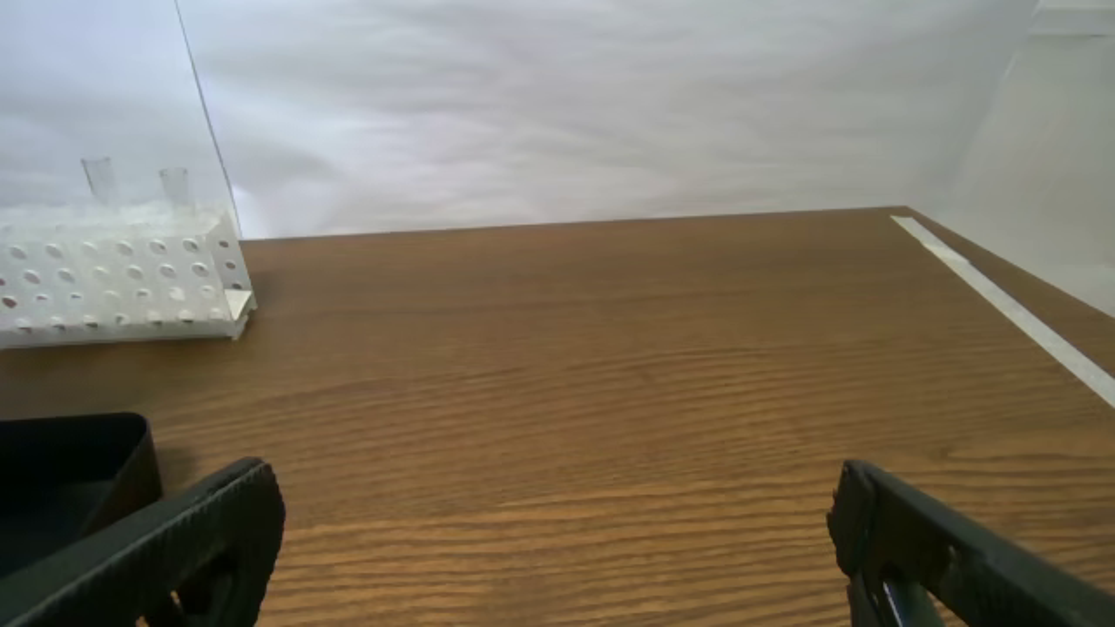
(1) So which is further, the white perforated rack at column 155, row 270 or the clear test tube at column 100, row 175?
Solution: The clear test tube.
